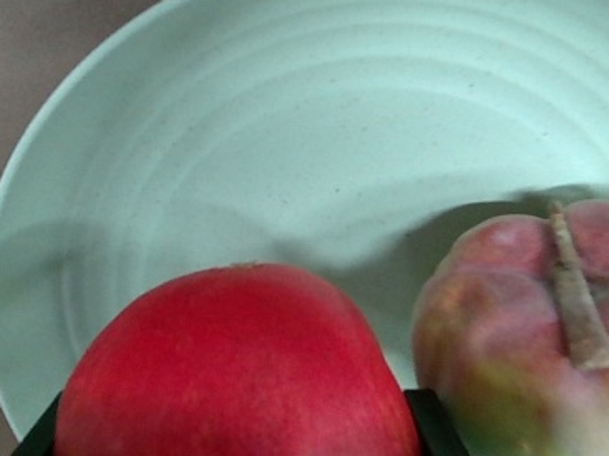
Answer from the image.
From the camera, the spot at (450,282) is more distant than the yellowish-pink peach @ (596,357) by 2.9 centimeters.
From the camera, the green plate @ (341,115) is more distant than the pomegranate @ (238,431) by 6.2 centimeters.
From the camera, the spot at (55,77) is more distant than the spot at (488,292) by 2.6 centimeters.
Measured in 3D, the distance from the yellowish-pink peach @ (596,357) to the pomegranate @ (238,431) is 7.2 centimeters.
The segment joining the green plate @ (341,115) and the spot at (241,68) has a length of 2.9 centimeters.
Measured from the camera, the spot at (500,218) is 16.7 centimeters away.
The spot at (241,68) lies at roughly 16.5 centimeters from the camera.
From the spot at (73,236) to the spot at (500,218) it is 11.8 centimeters.
